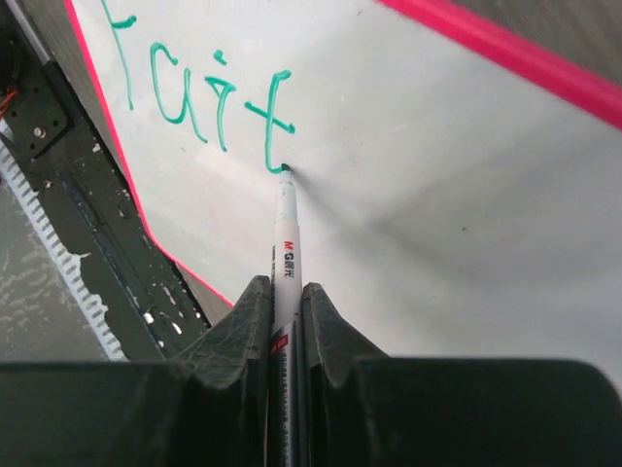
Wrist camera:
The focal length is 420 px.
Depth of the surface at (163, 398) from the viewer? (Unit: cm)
3.5

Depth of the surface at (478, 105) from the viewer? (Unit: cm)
10.7

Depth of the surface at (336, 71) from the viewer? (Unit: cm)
12.9

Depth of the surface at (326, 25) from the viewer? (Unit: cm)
11.9

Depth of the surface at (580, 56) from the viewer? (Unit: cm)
29.3

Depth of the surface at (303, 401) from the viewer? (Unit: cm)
9.4

